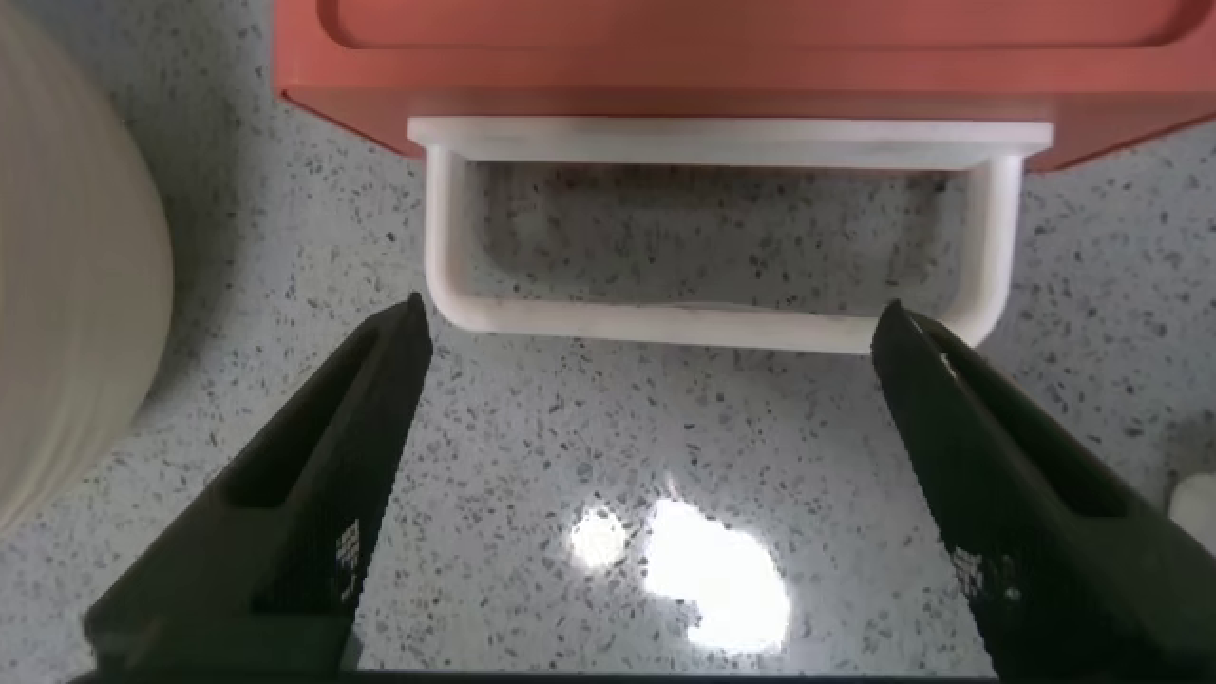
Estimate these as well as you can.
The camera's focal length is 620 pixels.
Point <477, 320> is 43 mm above the work surface.
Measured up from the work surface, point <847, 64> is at 78 mm.
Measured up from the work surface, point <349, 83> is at 80 mm.
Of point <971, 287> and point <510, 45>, point <510, 45> is higher.
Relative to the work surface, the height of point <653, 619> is 0 mm.
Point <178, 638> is 151 mm above the work surface.
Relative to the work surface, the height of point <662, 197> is 0 mm.
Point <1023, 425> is 109 mm above the work surface.
